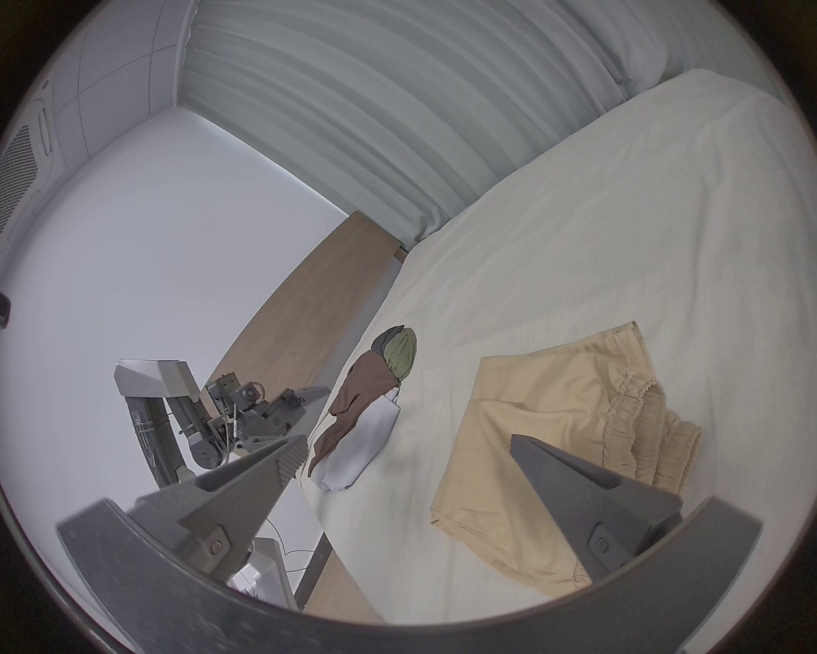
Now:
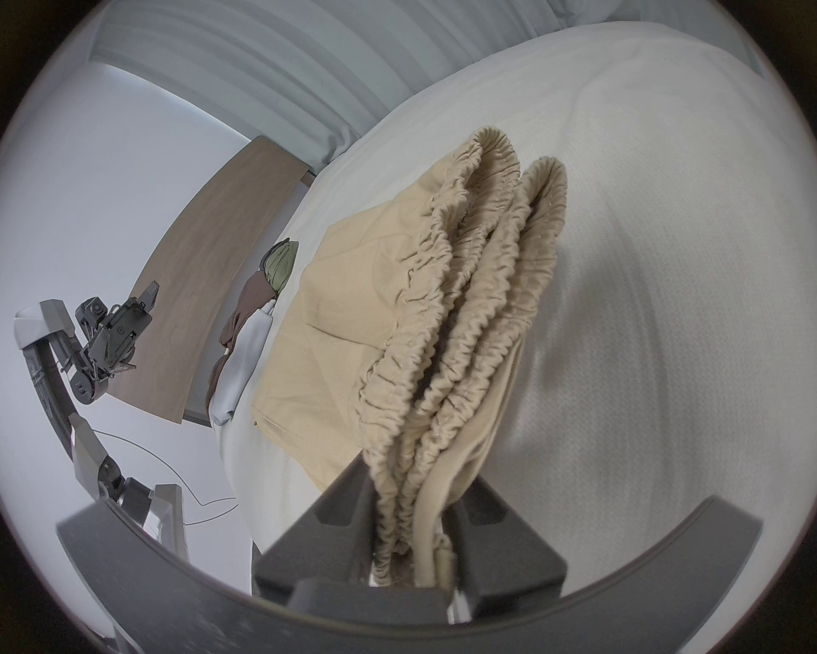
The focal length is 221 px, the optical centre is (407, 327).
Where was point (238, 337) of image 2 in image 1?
[360, 417]
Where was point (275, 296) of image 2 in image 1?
[397, 384]
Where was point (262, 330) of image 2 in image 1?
[388, 416]
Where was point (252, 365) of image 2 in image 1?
[377, 448]
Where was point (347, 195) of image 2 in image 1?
[471, 301]
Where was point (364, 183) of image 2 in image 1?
[492, 295]
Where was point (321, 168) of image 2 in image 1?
[412, 245]
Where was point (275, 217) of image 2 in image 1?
[372, 290]
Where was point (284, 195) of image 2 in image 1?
[380, 269]
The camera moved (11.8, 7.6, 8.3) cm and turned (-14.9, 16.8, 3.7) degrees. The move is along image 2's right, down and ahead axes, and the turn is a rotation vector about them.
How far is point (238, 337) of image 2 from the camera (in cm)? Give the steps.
Match in image 1: (360, 417)
Lens distortion: too large to triangulate
Depth: about 41.0 cm
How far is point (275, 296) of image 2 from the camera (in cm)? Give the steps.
Match in image 1: (397, 384)
Lens distortion: too large to triangulate
Depth: about 44.7 cm
